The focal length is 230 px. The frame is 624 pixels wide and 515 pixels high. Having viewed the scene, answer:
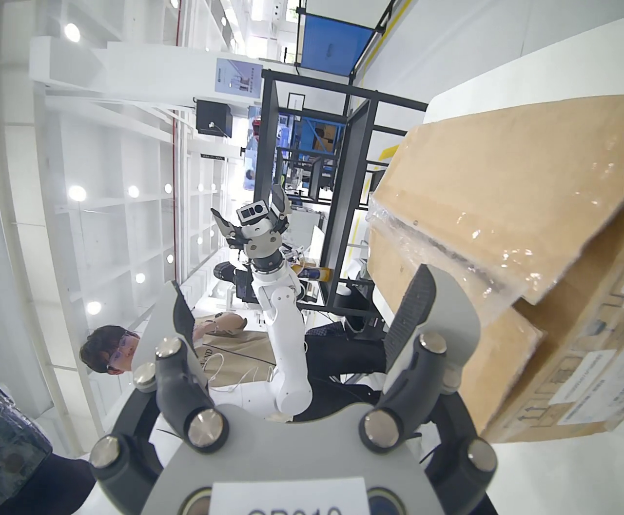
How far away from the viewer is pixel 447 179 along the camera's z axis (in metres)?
0.241

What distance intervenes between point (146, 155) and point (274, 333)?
5.241 m

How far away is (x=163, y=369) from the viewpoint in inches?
2.79

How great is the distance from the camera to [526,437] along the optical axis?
0.167 metres

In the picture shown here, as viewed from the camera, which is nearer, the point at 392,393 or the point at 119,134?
the point at 392,393

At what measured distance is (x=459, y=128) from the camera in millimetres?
231

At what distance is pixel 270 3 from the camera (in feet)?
12.936

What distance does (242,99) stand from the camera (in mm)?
3183

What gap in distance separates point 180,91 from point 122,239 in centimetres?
268.5

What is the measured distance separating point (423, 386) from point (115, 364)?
47.81 inches

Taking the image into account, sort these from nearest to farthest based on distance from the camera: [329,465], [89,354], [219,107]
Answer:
[329,465] → [89,354] → [219,107]

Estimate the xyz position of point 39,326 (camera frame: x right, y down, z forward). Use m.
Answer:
(-3.592, 0.919, 3.029)

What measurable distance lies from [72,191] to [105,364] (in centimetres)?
361.9

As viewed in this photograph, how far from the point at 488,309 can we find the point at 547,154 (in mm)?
116

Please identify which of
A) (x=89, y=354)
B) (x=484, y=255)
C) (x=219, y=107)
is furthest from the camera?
(x=219, y=107)

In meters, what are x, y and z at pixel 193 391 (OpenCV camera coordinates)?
(-0.031, 0.038, 0.067)

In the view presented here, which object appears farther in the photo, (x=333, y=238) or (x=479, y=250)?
(x=333, y=238)

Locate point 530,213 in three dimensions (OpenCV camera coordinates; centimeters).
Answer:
(15.8, -3.1, 15.1)

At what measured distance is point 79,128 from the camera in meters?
3.114

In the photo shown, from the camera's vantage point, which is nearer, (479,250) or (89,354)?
(479,250)

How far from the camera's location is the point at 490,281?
0.170m

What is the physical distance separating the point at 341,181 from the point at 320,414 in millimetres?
944

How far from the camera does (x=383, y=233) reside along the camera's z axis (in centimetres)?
37.3
